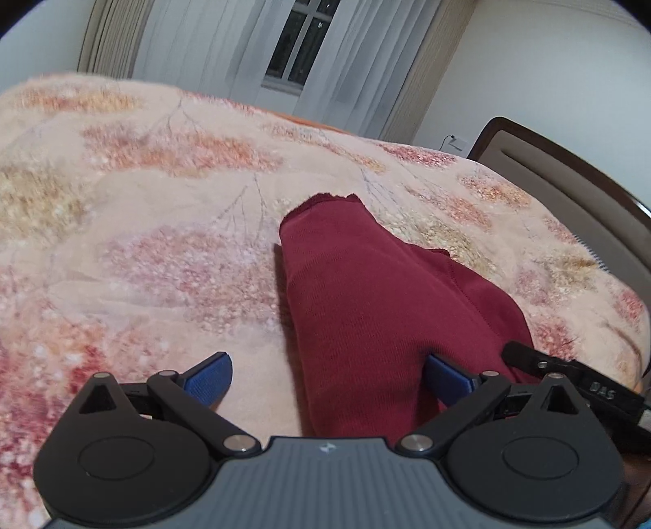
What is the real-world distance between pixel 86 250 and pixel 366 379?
21.9cm

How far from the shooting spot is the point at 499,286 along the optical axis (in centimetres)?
40.2

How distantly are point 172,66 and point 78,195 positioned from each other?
251.9 cm

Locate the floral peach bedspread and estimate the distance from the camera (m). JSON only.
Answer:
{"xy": [134, 228], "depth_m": 0.215}

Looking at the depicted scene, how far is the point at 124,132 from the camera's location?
0.326m

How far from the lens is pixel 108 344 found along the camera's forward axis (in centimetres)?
13.4

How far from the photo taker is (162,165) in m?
0.312

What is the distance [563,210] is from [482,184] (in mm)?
924

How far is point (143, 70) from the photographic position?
5.538ft

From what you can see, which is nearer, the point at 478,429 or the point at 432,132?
the point at 478,429

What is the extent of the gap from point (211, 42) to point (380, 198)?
2.443 m

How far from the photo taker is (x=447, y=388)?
0.113 metres

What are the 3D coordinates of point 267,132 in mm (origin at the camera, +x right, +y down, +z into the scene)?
(-117, -284, 520)

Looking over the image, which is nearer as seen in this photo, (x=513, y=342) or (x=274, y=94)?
(x=513, y=342)

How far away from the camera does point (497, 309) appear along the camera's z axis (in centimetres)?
26.6

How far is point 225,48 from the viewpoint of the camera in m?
1.810

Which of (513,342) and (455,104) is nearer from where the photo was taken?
(513,342)

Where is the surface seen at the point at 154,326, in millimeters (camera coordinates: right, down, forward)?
(-105, 28, 158)
